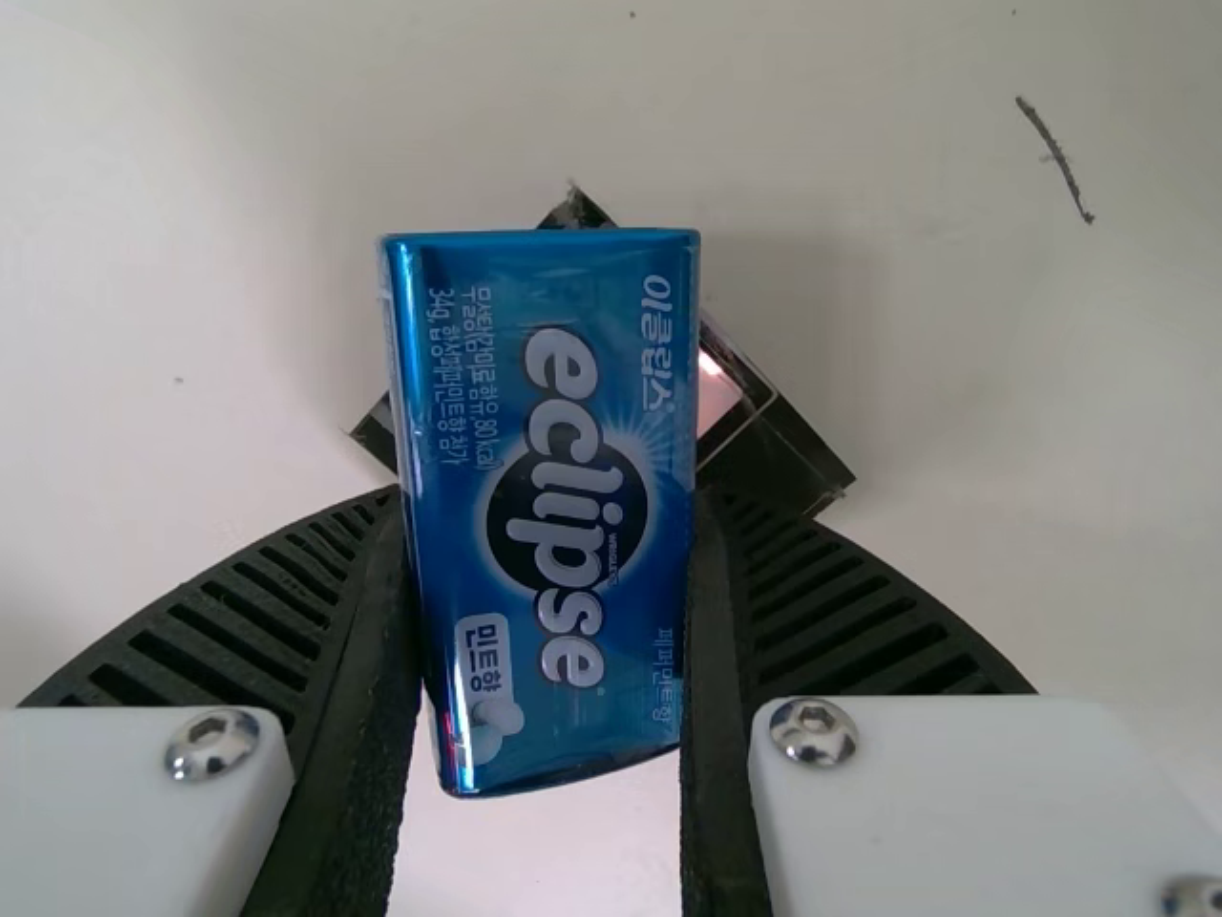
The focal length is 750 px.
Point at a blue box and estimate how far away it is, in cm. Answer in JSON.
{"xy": [545, 344], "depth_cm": 9.0}
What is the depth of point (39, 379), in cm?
13.7
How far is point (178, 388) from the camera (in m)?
0.136
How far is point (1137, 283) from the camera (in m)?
0.121
